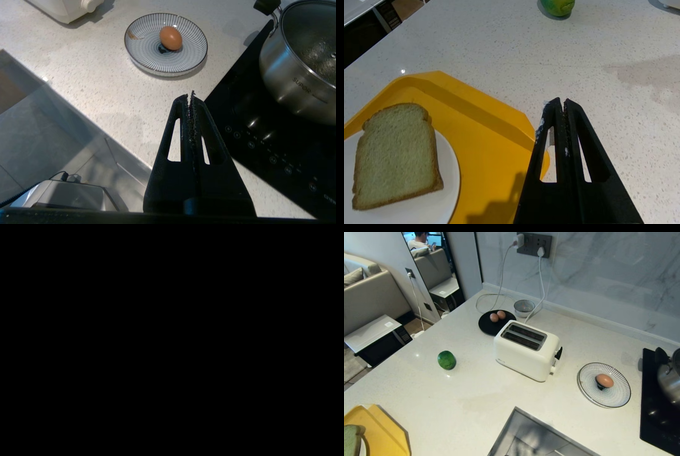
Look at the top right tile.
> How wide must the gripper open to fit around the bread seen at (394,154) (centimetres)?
Roughly 11.0 cm.
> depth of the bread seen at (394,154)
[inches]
Roughly 12.9 in.
